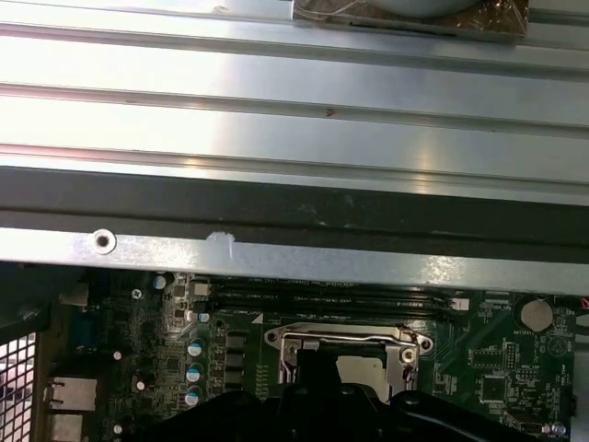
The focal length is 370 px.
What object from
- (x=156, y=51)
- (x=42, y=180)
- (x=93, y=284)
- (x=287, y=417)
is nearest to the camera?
(x=42, y=180)

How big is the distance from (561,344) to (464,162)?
0.13 m

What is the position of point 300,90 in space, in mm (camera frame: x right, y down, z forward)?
(6, -91, 248)

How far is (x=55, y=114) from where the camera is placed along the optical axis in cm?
24.1

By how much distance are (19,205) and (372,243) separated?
6.9 cm

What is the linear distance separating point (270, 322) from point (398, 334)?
0.08 metres

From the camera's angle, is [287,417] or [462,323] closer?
[287,417]

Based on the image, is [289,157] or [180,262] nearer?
[180,262]

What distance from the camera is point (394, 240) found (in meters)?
0.07

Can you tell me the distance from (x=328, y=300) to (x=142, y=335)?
0.11 meters

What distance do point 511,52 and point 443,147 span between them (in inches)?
3.30

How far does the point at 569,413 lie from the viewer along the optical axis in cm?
22.6

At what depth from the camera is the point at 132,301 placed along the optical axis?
0.22 m

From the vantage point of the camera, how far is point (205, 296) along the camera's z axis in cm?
21.1

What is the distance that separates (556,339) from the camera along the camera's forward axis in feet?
0.74

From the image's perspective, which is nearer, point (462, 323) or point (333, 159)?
point (462, 323)

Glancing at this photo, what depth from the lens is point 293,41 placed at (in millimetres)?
247

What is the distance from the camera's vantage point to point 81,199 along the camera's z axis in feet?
0.23

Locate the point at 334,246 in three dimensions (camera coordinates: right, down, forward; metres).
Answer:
(0.008, 0.004, 0.073)

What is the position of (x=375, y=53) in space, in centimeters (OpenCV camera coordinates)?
(5.7, -11.8, 25.0)

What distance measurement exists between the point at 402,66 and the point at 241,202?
0.23 metres

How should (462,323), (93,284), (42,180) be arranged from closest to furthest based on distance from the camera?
(42,180), (93,284), (462,323)

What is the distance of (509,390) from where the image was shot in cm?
22.5
